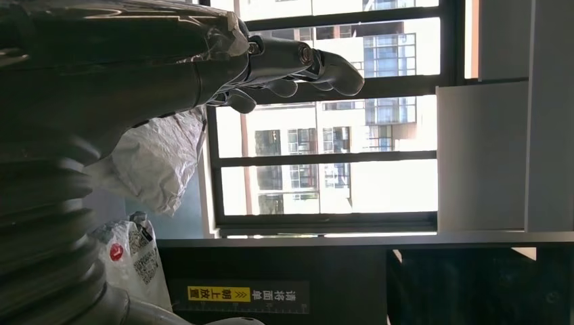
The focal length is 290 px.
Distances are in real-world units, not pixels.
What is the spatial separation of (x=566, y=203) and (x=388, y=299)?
5.653 ft

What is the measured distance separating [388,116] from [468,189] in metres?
0.663

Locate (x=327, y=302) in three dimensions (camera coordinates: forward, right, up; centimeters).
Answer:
(37.1, 5.2, -17.6)

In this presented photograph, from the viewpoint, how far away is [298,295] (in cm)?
37.7

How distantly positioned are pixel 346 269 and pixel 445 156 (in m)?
1.657

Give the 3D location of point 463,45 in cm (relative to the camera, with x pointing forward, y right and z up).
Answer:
(180.2, 109.5, 73.6)

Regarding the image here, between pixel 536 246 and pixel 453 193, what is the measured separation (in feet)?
5.214

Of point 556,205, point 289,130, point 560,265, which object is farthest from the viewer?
point 289,130

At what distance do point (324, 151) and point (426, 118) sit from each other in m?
0.700

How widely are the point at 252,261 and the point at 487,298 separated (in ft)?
0.936

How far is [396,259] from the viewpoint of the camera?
357 mm

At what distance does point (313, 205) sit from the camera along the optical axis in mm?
2101

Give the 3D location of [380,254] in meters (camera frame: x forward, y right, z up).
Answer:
(0.360, 0.115, -0.112)

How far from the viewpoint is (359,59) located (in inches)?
78.38

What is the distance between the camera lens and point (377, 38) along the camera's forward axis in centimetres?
196.0

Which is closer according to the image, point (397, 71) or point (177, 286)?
point (177, 286)

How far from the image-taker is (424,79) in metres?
1.870

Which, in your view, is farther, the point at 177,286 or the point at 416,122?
the point at 416,122

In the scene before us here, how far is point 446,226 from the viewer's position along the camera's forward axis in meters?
1.767

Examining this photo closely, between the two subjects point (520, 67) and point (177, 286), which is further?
point (520, 67)

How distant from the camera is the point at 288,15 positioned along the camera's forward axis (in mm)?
2052

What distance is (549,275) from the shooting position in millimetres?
333

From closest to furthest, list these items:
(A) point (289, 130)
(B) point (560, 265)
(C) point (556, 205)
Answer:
(B) point (560, 265), (C) point (556, 205), (A) point (289, 130)
